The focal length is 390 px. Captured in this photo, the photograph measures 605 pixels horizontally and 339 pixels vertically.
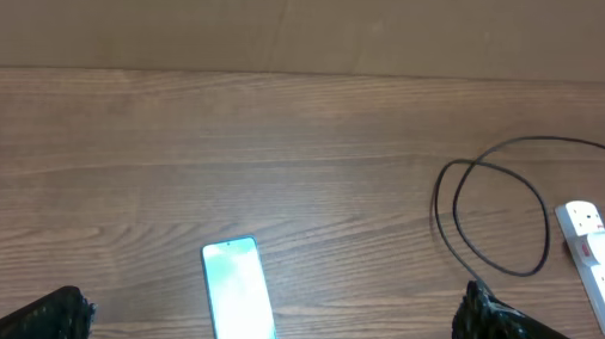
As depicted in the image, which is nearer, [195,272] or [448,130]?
[195,272]

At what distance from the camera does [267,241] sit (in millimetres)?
550

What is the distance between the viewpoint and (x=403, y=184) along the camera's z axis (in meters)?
0.64

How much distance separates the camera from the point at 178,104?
1.967ft

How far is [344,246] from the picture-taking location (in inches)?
22.66

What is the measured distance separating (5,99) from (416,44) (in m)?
0.64

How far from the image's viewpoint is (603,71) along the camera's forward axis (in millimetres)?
801

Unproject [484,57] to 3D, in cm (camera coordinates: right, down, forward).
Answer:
(32.3, -19.8, 70.9)

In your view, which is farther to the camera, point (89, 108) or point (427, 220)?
point (427, 220)

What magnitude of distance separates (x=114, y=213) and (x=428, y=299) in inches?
18.25

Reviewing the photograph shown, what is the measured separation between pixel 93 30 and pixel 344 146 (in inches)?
16.14

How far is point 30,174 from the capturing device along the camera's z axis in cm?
50.7

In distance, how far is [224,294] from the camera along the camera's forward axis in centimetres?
50.3

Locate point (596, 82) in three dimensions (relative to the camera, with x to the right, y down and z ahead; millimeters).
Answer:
(608, -180, 840)

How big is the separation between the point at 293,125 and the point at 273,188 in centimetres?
11.4

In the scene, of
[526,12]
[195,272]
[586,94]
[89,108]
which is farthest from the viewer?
[586,94]

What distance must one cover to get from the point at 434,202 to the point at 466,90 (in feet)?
0.82

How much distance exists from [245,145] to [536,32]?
0.51m

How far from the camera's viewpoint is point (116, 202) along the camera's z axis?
52.1cm

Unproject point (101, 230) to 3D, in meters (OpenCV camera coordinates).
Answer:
(-0.270, 0.083, 0.503)

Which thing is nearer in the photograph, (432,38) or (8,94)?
(8,94)

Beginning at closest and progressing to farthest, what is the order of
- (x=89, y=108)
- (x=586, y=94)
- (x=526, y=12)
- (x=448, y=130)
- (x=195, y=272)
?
(x=195, y=272) → (x=89, y=108) → (x=526, y=12) → (x=448, y=130) → (x=586, y=94)

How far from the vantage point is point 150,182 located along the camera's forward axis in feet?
1.78
